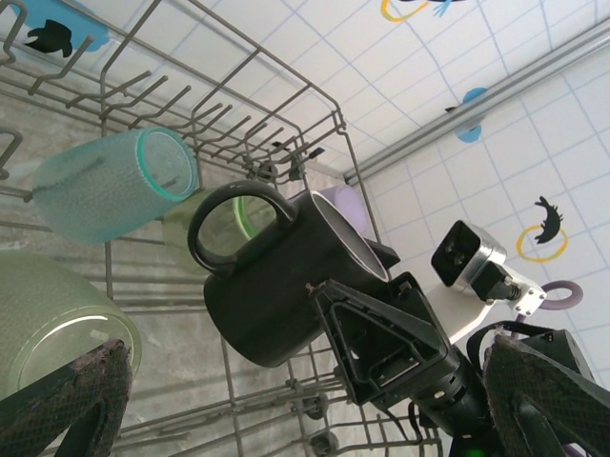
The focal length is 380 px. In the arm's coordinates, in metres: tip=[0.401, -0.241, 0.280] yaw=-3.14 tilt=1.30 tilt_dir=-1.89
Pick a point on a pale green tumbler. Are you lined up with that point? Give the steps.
Pale green tumbler: pixel (48, 319)
Spot straight below the gripper: left of the picture
Gap right in the picture ≈ -0.033 m (as if seen from straight overhead; perspective puts the point's pixel right of the landing spot)
Gap up in the picture ≈ 0.037 m
Picture right, in the arm's axes = (cos(yaw), sin(yaw)) = (cos(-3.14), sin(-3.14)) = (-1.000, -0.002)
Picture up, in the arm's axes = (-sin(yaw), cos(yaw)) = (0.002, -1.000)
Move = gap right · picture right + gap up · picture up = -0.033 · (-1.000, -0.002) + 0.037 · (0.002, -1.000) = (0.033, -0.037) m
Target = tip + move = (0.401, -0.241) + (0.033, -0.037) = (0.434, -0.278) m
Length of the move = √(0.033² + (-0.037)²) = 0.050 m
Lined up (within 0.02 m)? 0.050 ≥ 0.02, so no
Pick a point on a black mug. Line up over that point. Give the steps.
Black mug: pixel (276, 286)
Spot straight below the gripper: left of the picture
Gap right in the picture ≈ 0.063 m
Gap up in the picture ≈ 0.079 m
Picture right, in the arm's axes = (cos(yaw), sin(yaw)) = (cos(-3.14), sin(-3.14)) = (-1.000, -0.002)
Picture up, in the arm's axes = (-sin(yaw), cos(yaw)) = (0.002, -1.000)
Move = gap right · picture right + gap up · picture up = 0.063 · (-1.000, -0.002) + 0.079 · (0.002, -1.000) = (-0.063, -0.079) m
Target = tip + move = (0.401, -0.241) + (-0.063, -0.079) = (0.338, -0.320) m
Length of the move = √((-0.063)² + (-0.079)²) = 0.101 m
Lined up to begin with (within 0.02 m)? 0.101 ≥ 0.02, so no
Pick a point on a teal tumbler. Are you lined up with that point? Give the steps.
Teal tumbler: pixel (110, 186)
Spot straight below the gripper: left of the picture
Gap right in the picture ≈ -0.027 m (as if seen from straight overhead; perspective puts the point's pixel right of the landing spot)
Gap up in the picture ≈ 0.143 m
Picture right, in the arm's axes = (cos(yaw), sin(yaw)) = (cos(-3.14), sin(-3.14)) = (-1.000, -0.002)
Picture up, in the arm's axes = (-sin(yaw), cos(yaw)) = (0.002, -1.000)
Move = gap right · picture right + gap up · picture up = -0.027 · (-1.000, -0.002) + 0.143 · (0.002, -1.000) = (0.027, -0.143) m
Target = tip + move = (0.401, -0.241) + (0.027, -0.143) = (0.428, -0.384) m
Length of the move = √(0.027² + (-0.143)²) = 0.146 m
Lined up (within 0.02 m)? 0.146 ≥ 0.02, so no
